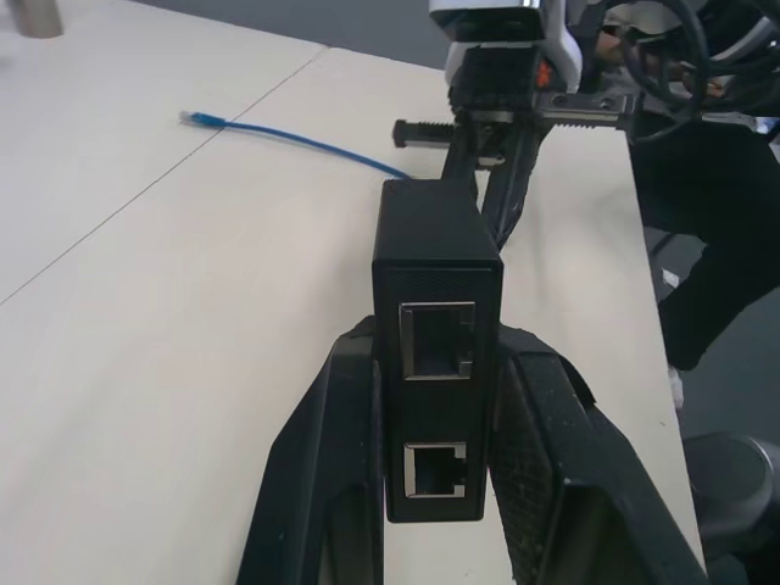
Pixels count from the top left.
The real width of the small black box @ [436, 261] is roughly 0.019 m.
